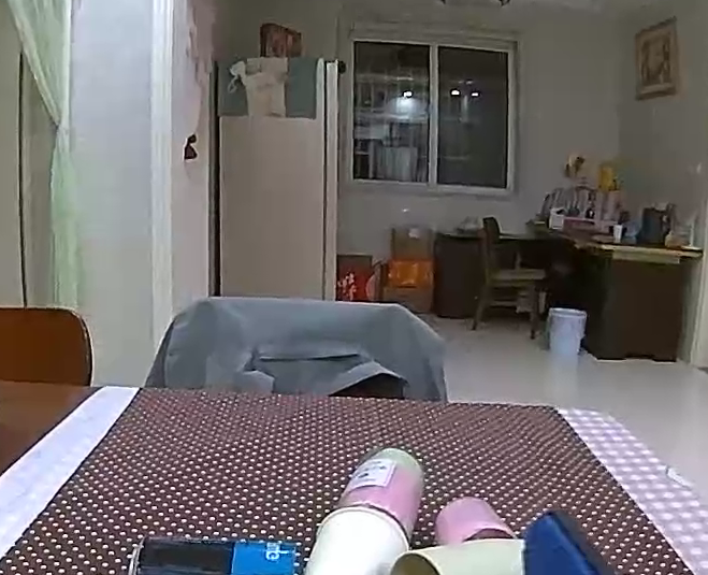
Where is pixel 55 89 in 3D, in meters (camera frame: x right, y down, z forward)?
(-1.063, -0.745, 2.168)

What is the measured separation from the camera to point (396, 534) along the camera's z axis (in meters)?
0.459

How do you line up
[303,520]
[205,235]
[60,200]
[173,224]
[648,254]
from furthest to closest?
1. [648,254]
2. [205,235]
3. [173,224]
4. [60,200]
5. [303,520]

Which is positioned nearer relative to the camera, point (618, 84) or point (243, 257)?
point (243, 257)

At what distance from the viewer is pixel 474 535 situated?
0.474 metres

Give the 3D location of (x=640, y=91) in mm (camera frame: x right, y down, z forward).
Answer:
(2297, -1545, 4731)

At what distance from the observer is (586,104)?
17.067ft

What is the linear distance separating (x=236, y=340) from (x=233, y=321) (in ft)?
0.110

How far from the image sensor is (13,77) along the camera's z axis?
2201 millimetres

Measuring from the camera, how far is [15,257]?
231.2 centimetres

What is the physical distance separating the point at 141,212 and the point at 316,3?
3.226m

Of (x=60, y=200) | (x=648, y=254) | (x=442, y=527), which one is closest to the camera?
(x=442, y=527)

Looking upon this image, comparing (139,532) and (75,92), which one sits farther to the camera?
(75,92)

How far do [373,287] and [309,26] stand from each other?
2127mm

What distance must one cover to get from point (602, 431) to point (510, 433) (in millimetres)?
141

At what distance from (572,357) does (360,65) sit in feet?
9.252

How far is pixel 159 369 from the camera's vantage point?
1161 millimetres

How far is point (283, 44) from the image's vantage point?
4.161 metres

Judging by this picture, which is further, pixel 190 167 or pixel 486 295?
pixel 486 295

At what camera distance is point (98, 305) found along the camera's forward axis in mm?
2482

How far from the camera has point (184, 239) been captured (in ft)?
9.436

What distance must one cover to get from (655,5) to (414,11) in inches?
77.16

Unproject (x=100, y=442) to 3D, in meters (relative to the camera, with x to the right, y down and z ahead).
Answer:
(-0.294, 0.180, 0.717)
